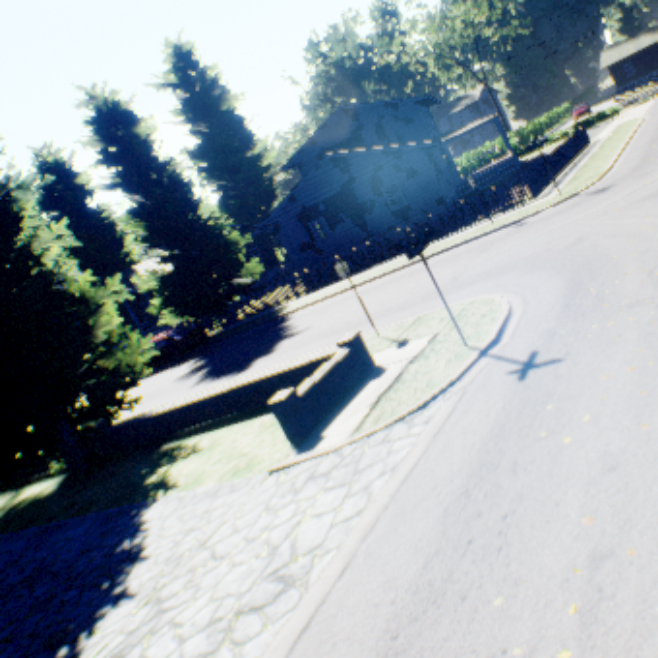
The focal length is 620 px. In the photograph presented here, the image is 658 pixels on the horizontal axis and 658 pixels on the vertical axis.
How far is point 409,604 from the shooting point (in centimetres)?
643

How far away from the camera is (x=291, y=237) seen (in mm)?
38571

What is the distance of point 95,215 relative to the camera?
210 feet

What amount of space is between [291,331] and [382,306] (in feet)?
19.1

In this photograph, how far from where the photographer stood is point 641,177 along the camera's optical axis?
19.1 m

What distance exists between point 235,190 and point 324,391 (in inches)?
2123

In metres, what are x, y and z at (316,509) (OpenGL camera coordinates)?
(-0.09, -2.48, -9.46)

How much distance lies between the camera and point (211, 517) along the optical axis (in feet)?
38.0

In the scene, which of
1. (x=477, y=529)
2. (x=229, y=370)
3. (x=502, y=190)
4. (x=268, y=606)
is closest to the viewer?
(x=477, y=529)

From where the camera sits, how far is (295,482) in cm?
1083

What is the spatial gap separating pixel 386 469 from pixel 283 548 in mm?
1677

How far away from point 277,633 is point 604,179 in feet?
68.2

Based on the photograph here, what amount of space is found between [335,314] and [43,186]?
44016 mm

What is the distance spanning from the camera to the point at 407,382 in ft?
40.2

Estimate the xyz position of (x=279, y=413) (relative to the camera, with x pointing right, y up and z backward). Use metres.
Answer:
(-0.84, -1.51, -12.58)

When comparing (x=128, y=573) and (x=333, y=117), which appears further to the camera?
(x=333, y=117)

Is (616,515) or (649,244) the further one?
(649,244)

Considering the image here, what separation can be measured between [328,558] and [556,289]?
7680 mm

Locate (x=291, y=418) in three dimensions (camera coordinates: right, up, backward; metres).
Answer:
(-0.62, -1.61, -12.48)

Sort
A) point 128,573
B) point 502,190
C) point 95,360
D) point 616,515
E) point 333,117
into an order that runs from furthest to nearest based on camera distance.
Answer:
point 333,117, point 502,190, point 95,360, point 128,573, point 616,515

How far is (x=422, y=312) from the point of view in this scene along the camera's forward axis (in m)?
17.5

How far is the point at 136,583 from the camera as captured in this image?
35.3 feet

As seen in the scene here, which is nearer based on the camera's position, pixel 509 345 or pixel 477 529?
pixel 477 529
